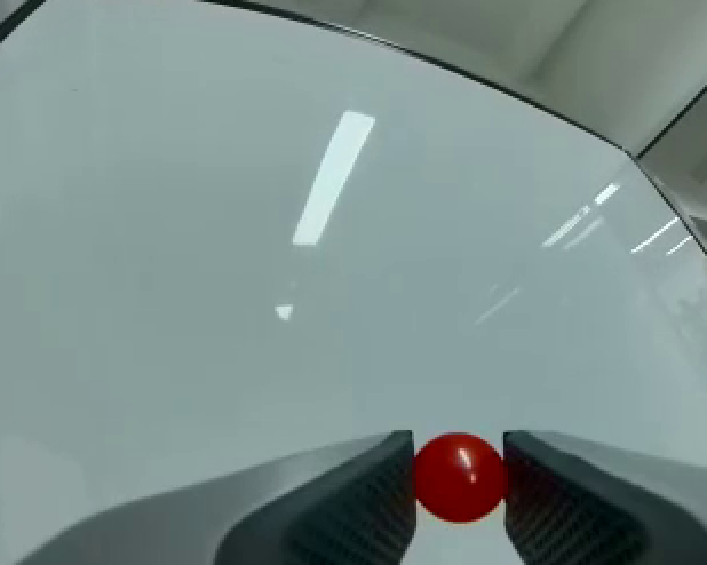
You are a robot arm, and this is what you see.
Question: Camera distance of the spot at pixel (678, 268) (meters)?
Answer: 0.406 m

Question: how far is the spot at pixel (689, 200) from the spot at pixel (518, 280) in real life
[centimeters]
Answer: 321.5 cm

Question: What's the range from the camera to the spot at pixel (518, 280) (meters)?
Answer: 0.246 m

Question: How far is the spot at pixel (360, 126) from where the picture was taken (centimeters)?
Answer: 28.9 cm

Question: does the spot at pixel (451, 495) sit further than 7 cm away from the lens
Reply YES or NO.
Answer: YES

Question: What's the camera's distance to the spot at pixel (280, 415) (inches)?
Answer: 5.9 in

